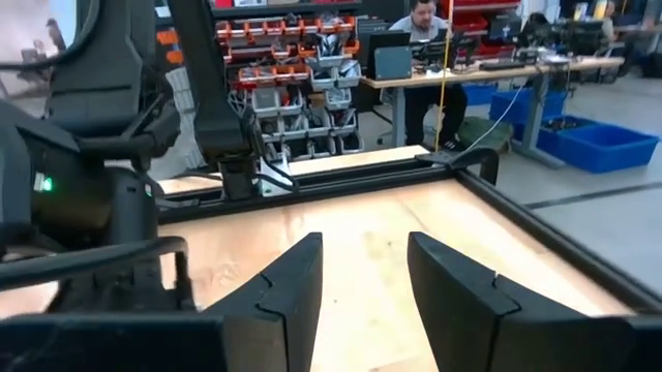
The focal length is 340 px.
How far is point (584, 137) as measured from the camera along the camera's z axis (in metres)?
2.647

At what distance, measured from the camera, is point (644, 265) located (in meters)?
1.539

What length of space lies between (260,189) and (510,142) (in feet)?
9.622

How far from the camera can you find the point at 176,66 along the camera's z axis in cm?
241.5

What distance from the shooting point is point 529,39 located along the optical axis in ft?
8.894

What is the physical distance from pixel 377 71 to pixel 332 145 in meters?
0.536

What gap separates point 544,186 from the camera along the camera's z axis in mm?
2286

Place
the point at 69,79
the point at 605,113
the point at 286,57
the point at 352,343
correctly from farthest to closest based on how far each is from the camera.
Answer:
the point at 605,113, the point at 286,57, the point at 352,343, the point at 69,79

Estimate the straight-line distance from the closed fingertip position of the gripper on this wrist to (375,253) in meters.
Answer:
0.315

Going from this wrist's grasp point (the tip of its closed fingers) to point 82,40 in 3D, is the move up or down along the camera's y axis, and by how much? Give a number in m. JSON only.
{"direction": "up", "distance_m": 0.118}

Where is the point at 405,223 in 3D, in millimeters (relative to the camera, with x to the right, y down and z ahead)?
(103, 51, 471)

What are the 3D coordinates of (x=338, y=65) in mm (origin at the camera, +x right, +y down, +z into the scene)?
(37, -732, 2002)

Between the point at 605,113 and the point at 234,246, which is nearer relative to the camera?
the point at 234,246

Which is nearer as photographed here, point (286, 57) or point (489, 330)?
point (489, 330)

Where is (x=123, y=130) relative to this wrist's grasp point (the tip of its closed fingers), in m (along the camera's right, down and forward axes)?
(-0.141, -0.054, 0.098)

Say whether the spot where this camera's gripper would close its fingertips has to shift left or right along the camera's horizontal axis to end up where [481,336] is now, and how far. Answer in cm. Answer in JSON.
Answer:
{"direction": "right", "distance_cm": 1.8}

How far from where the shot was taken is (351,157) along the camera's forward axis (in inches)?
27.71

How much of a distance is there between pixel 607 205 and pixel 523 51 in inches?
47.83

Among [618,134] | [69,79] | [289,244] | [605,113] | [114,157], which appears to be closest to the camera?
[114,157]

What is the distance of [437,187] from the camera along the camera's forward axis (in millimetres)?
566

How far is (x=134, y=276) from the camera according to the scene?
19.5cm

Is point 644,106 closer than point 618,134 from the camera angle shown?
No

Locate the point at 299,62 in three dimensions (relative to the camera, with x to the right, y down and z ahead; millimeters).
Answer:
(-199, -753, 2008)

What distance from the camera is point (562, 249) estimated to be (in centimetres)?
38.3

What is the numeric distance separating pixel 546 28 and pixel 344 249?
3.243 metres

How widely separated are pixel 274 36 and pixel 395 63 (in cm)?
74.2

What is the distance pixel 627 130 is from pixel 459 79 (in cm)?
150.1
